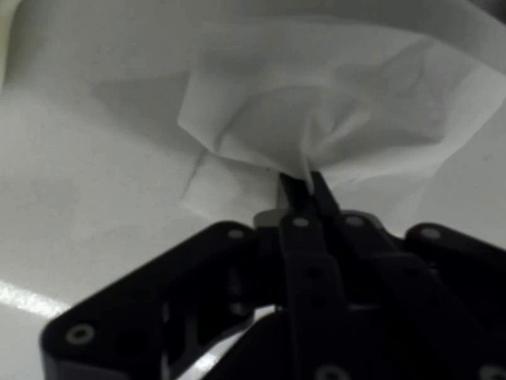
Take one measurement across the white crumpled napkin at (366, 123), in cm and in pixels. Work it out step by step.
Actual size: about 11.1 cm
Edges: (178, 117), (478, 128)
Size in pixels = sqrt((478 - 178)^2 + (128 - 117)^2) = 300 px
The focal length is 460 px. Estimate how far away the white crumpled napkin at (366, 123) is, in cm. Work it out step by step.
Distance = focal length * actual size / size in pixels = 460 * 11.1 / 300 = 17.0 cm
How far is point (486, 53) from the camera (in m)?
0.181
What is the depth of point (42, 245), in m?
0.164
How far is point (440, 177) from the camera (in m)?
0.188
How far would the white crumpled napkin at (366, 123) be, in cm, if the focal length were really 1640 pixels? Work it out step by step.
Distance = focal length * actual size / size in pixels = 1640 * 11.1 / 300 = 60.7 cm
